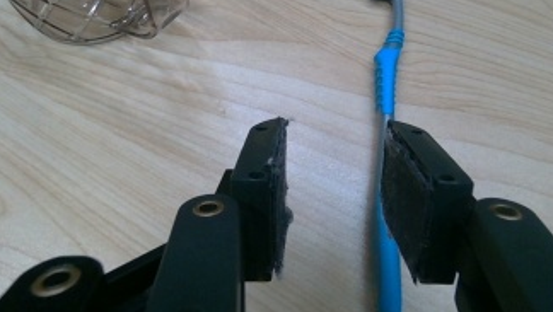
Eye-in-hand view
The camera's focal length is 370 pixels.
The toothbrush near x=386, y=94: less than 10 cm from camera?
no
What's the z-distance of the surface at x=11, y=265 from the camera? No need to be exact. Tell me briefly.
14 cm from the camera.
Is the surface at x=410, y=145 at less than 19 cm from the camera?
yes
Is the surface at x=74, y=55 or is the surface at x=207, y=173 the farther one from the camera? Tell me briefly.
The surface at x=74, y=55.
